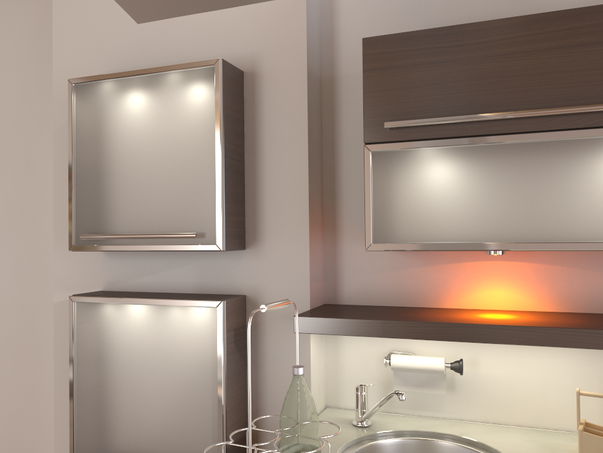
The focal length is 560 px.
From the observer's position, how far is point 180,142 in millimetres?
1781

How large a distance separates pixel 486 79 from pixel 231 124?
780 mm

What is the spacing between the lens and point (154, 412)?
1804 mm

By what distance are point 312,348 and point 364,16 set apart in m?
1.12

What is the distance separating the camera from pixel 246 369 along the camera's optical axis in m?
1.86

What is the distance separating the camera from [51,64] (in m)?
2.36

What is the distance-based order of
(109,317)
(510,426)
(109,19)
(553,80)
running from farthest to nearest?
1. (109,19)
2. (109,317)
3. (510,426)
4. (553,80)

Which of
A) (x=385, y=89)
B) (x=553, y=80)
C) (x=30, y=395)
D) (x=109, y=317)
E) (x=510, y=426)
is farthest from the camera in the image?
(x=30, y=395)

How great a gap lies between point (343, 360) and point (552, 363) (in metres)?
0.65

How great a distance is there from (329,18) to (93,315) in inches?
51.1

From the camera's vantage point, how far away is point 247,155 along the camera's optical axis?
1.88 meters

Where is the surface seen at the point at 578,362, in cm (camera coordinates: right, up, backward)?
(81, -40, -166)

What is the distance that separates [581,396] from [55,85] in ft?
6.95

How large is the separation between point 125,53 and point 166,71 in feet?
1.17

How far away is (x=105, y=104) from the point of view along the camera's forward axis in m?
1.88

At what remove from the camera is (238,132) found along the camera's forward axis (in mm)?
1839

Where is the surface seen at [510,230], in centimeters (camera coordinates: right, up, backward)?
(53, -1, -144)

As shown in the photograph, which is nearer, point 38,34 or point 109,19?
point 109,19

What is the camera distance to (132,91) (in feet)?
6.05

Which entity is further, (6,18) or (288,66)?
(6,18)

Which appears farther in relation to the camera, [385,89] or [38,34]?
[38,34]

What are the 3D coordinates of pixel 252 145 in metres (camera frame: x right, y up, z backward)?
(-0.16, 0.27, -1.87)

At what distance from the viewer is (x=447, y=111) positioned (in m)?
1.49
